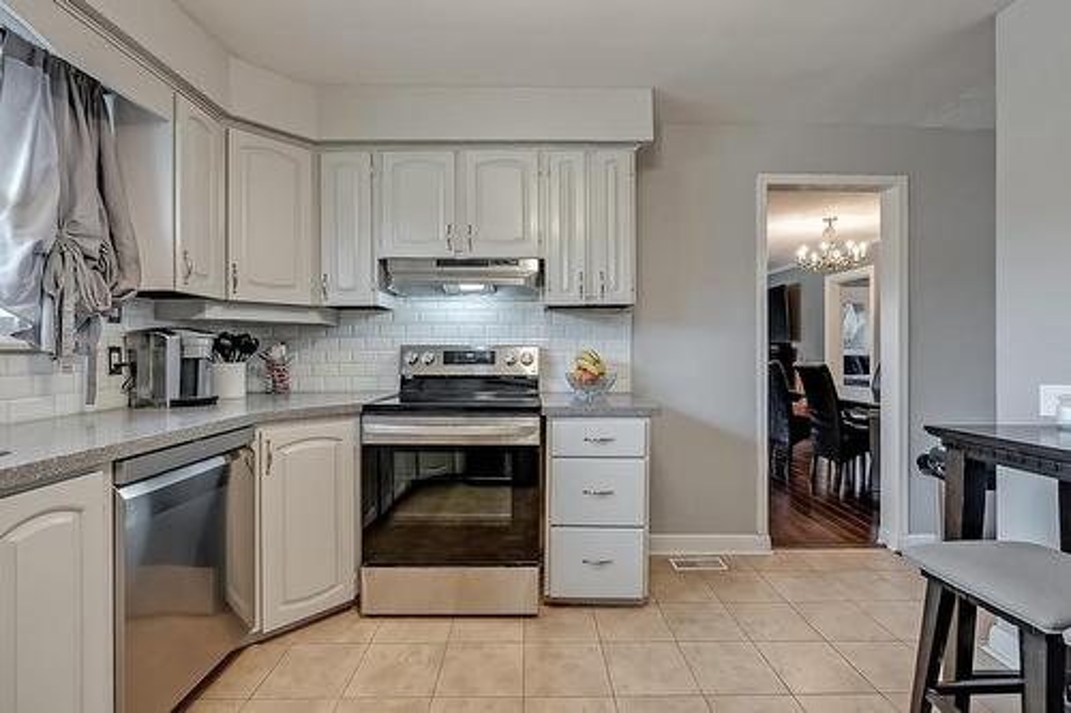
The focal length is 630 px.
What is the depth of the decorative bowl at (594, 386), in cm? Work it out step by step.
Opposite edges: (566, 378), (616, 380)
Physical size ≈ 22.5 cm
Apparent size = √((616 − 566)² + (380 − 378)²) = 50 px
Distance = focal length × physical size ÷ apparent size = 630 × 22.5 ÷ 50 = 283.5 cm
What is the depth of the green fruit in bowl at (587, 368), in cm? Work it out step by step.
Opposite edges: (589, 349), (589, 384)
Physical size ≈ 15.9 cm
Apparent size = 384 − 349 = 35 px
Distance = focal length × physical size ÷ apparent size = 630 × 15.9 ÷ 35 = 286.2 cm
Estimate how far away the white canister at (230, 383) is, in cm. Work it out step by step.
Opposite edges: (230, 362), (230, 399)
Physical size ≈ 16.2 cm
Apparent size = 399 − 362 = 37 px
Distance = focal length × physical size ÷ apparent size = 630 × 16.2 ÷ 37 = 275.8 cm
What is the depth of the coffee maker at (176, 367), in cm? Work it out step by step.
Opposite edges: (127, 364), (213, 364)
Physical size ≈ 32.2 cm
Apparent size = 213 − 127 = 86 px
Distance = focal length × physical size ÷ apparent size = 630 × 32.2 ÷ 86 = 235.9 cm
